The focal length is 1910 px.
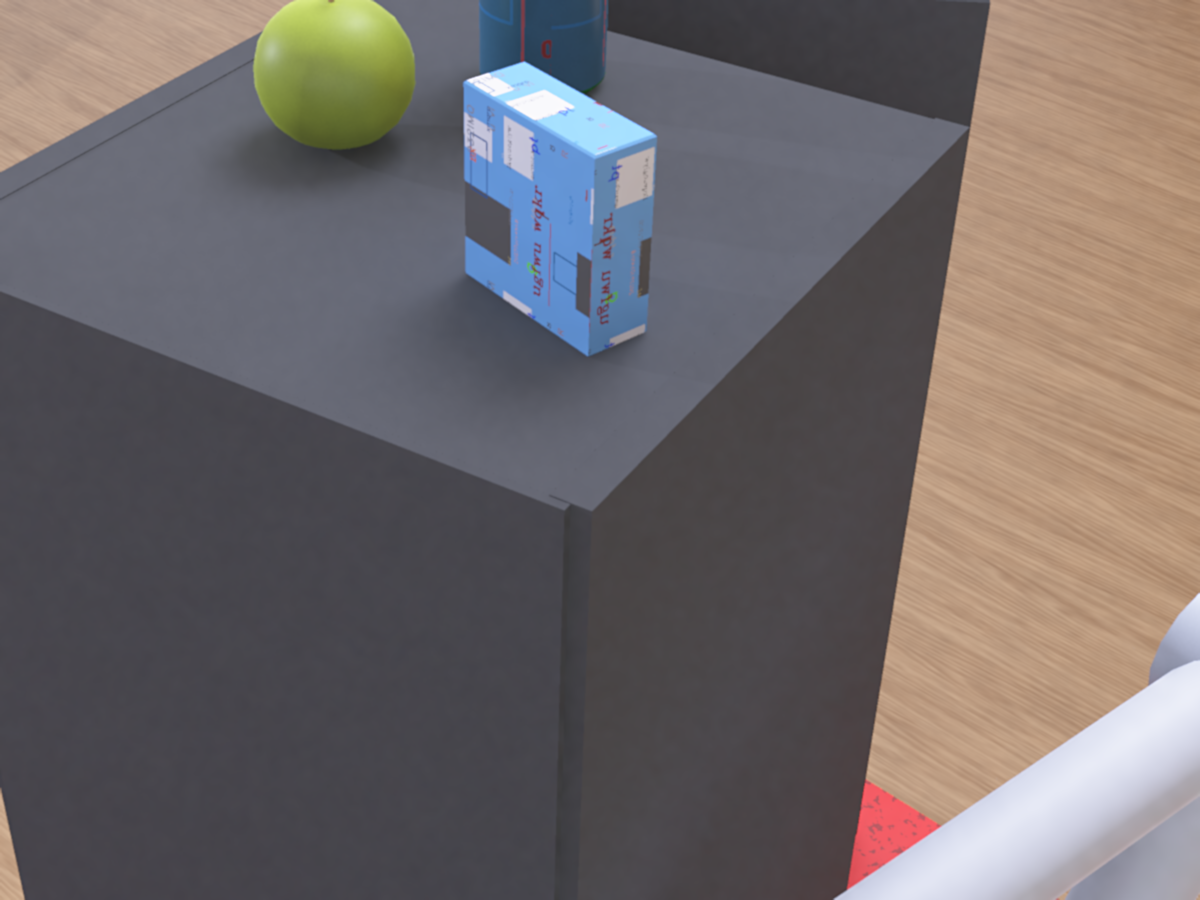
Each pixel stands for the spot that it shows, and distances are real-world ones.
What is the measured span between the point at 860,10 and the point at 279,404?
0.411 meters

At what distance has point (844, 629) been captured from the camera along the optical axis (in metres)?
0.869

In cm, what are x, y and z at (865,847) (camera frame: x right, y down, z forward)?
(16.9, 25.3, 121.9)

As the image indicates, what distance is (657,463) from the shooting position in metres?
0.602

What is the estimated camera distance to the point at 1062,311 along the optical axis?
2907mm

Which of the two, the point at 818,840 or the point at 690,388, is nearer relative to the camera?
the point at 690,388

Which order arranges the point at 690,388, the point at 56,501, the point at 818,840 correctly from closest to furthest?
1. the point at 690,388
2. the point at 56,501
3. the point at 818,840

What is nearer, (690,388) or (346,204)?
(690,388)

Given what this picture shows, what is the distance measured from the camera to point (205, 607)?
2.265 feet

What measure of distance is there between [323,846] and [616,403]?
23.1cm

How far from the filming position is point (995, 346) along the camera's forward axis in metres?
2.821

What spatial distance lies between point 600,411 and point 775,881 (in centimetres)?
37.8

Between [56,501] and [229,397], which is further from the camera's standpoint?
[56,501]

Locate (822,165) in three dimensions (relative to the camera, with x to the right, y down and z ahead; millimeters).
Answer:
(88, -112, 753)

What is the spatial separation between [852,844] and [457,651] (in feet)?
1.526

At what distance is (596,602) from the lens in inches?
23.41

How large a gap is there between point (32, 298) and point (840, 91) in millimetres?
427

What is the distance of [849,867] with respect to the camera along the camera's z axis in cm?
104.3

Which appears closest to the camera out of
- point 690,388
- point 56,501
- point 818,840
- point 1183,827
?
point 690,388

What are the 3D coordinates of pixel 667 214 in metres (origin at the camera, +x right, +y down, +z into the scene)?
(0.025, -0.088, 0.717)

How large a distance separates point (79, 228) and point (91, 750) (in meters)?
0.223

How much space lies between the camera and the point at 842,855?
1.018 metres

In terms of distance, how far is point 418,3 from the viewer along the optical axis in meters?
0.868
